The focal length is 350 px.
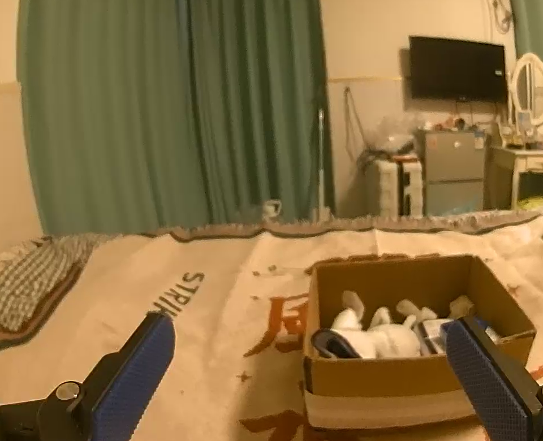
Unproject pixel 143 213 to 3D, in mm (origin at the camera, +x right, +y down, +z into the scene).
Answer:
(-619, -31, 1615)

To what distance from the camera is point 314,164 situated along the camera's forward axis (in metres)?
2.33

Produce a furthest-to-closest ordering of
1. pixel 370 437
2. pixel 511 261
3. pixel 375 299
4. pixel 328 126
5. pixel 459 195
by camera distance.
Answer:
pixel 328 126 → pixel 459 195 → pixel 511 261 → pixel 375 299 → pixel 370 437

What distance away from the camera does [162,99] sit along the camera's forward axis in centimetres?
183.4

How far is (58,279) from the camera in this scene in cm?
69.2

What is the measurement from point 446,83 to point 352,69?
63.8 centimetres

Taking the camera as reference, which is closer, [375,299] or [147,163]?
[375,299]

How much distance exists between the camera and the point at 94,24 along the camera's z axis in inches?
45.08

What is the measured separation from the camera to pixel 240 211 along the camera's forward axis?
2.48m

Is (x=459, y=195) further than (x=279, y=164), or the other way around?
(x=279, y=164)

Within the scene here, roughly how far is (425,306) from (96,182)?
49.46 inches

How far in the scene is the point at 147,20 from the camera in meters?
1.60

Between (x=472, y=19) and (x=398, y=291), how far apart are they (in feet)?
7.78

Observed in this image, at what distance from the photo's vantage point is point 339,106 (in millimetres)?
2184

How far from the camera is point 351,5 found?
77.74 inches

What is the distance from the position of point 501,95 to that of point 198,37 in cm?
213.3

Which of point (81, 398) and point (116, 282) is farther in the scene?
point (116, 282)

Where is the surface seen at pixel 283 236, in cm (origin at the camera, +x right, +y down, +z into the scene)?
(2.6, 3.5, 75.4)

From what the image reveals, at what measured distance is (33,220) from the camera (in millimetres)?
834

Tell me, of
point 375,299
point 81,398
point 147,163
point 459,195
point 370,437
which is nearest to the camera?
point 81,398

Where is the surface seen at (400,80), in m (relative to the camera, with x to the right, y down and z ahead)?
(0.826, -0.929, 2.048)

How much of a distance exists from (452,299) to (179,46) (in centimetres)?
223.6

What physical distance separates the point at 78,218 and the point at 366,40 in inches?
77.68
